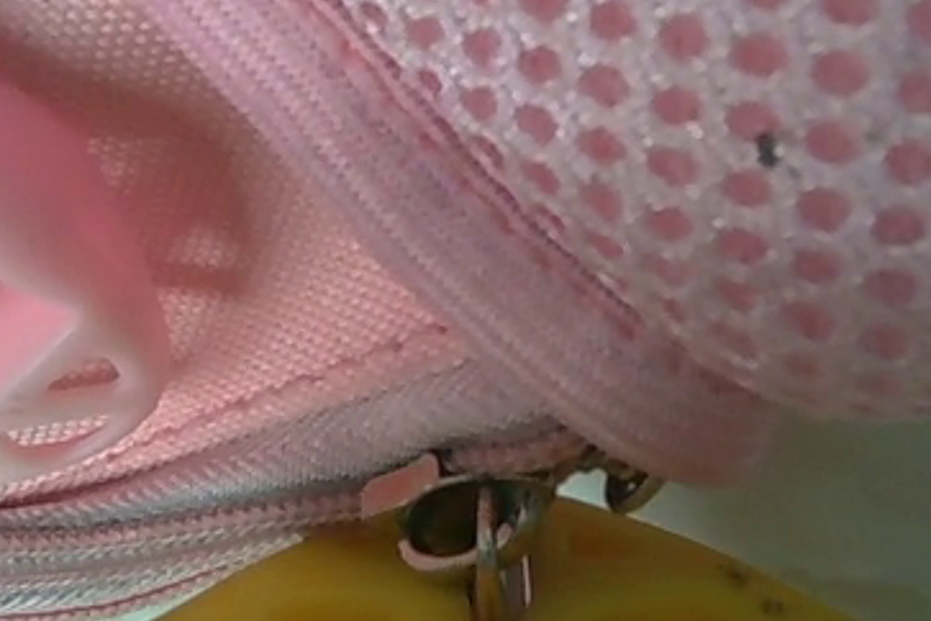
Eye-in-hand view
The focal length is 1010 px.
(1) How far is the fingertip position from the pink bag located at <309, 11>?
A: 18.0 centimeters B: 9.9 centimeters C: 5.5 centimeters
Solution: C
